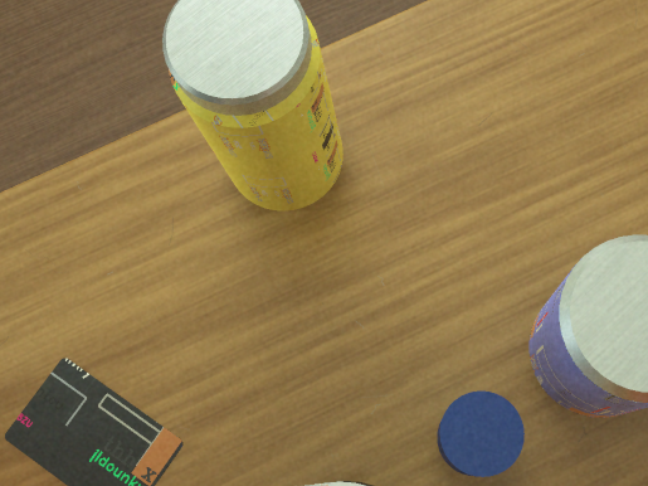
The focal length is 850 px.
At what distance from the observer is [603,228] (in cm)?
47.5

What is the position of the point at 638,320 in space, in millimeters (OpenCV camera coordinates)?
(134, 33, 352)

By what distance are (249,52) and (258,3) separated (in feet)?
0.076

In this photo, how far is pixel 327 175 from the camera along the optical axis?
0.473m

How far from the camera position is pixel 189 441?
46.9 cm

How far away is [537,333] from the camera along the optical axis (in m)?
0.425

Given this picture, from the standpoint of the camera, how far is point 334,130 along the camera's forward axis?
44.8cm

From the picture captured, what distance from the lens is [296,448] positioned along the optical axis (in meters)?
0.462

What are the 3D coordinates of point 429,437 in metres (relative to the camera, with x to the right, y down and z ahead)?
(0.057, 0.106, 0.455)

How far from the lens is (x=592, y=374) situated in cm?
35.0

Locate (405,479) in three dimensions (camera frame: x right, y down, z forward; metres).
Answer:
(0.044, 0.127, 0.451)

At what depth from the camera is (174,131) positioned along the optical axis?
51.9cm

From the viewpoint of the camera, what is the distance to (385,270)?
0.482 meters
